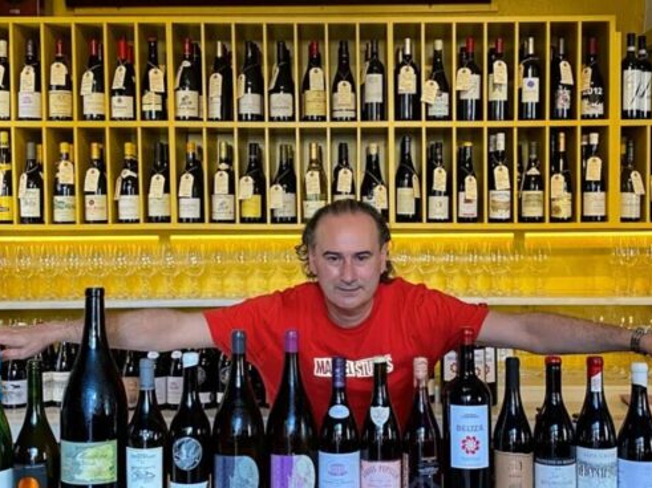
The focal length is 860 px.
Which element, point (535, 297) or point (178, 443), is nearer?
point (178, 443)

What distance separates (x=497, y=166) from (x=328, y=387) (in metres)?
1.33

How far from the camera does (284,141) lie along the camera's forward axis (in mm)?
2828

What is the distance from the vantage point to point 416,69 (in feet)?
8.68

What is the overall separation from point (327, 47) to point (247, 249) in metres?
0.68

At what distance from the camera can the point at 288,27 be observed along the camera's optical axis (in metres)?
2.65

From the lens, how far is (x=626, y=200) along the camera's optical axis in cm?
262

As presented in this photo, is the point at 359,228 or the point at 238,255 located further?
the point at 238,255

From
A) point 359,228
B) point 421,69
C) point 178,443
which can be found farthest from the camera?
point 421,69

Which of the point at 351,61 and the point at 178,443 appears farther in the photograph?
the point at 351,61

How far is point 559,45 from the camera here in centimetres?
269

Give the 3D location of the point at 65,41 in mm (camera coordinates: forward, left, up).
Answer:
(2743, 824, 641)

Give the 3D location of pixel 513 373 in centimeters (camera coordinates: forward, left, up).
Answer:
(114, -25, -17)

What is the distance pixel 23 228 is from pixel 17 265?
0.43ft

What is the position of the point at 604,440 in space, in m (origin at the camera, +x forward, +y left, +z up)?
(1.10, -0.36, -0.25)

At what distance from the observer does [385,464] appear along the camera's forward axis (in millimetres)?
1049

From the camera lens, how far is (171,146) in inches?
103

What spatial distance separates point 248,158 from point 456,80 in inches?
27.4

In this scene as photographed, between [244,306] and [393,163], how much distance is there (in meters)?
1.05

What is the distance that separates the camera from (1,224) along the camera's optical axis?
2648 mm

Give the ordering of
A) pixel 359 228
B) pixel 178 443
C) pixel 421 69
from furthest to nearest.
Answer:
pixel 421 69 > pixel 359 228 > pixel 178 443

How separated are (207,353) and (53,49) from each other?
3.50ft

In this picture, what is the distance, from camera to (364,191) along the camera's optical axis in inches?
108
